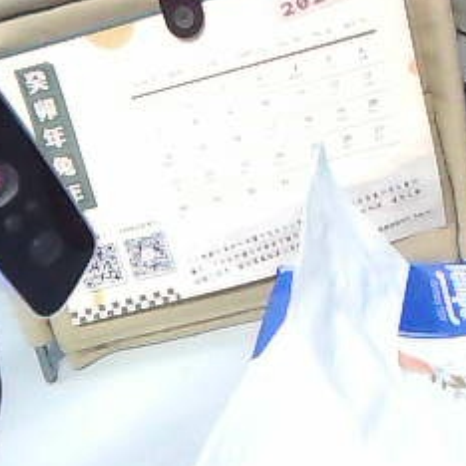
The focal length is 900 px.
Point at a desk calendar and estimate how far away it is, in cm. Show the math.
Pixel: (180, 142)
Edge pixels: (198, 37), (268, 274)
Span in the image = sqrt((268 - 198)^2 + (274 - 37)^2) = 247 px
Real span: about 9.8 cm
Distance from the camera = focal length * real span / span in the image = 900 * 9.8 / 247 = 35.7 cm
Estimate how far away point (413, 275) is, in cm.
28.1
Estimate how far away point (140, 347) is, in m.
0.38
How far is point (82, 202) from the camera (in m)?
0.37
